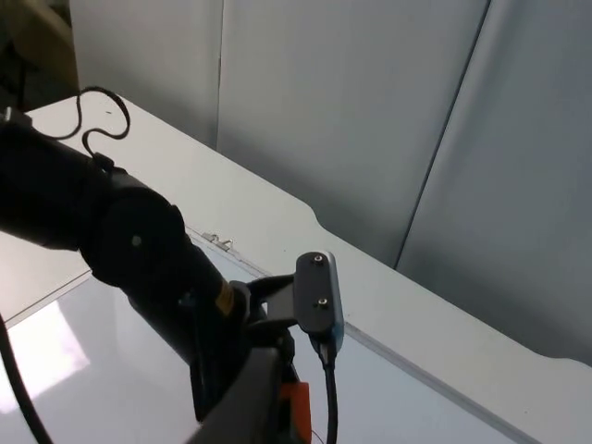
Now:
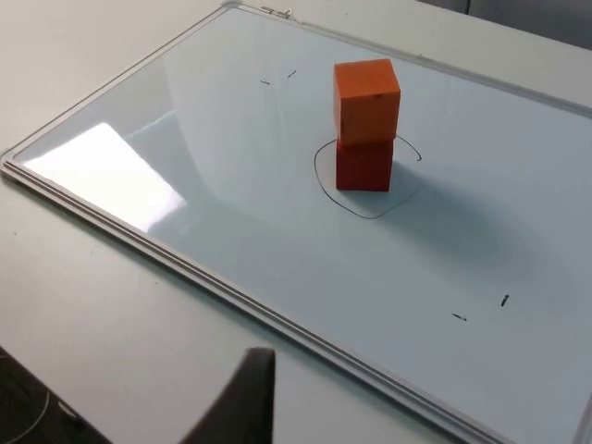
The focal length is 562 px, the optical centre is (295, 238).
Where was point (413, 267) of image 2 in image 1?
out of view
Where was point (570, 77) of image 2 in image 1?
[484, 369]
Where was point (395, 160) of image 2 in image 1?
out of view
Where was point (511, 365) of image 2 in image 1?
out of view
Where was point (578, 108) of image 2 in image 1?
[488, 415]
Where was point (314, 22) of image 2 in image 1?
[252, 257]
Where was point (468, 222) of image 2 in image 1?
out of view
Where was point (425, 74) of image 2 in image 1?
[349, 345]
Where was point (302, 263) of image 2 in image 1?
out of view
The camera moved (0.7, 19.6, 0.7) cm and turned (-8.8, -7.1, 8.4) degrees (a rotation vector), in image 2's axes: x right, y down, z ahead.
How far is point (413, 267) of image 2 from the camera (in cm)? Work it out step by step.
Match in image 1: out of view, so can't triangulate
Estimated depth ≈ 46.4 cm
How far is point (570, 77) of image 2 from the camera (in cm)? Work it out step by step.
Match in image 1: (484, 369)
Lens distortion: small
Corrected for the turn = (484, 369) rotated by (8.8, 7.1, -8.4) degrees = (572, 250)
Parallax in y = 250 − 77 = 173 px
Pixels from centre = 250 − 238 = 12 px
Depth = (focal length × move down − pixels from centre × move ahead) / parallax = (562 × 19.6 − 12 × 0.7) / 173 = (11015.2 − 8.4) / 173 = 11006.8 / 173 = 63.6 cm
